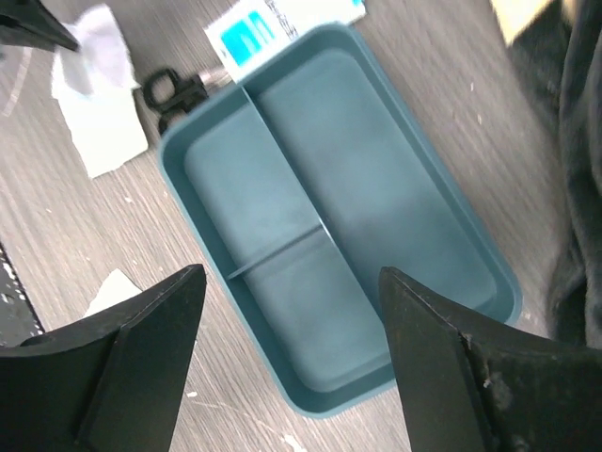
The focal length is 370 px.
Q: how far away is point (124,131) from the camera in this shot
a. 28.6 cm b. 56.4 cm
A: a. 28.6 cm
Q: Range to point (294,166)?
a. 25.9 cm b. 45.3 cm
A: a. 25.9 cm
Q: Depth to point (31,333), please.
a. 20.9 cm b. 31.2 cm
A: b. 31.2 cm
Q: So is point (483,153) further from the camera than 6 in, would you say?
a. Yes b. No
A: a. Yes
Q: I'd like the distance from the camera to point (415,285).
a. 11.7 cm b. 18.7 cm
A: a. 11.7 cm
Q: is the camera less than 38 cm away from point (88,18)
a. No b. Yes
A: b. Yes
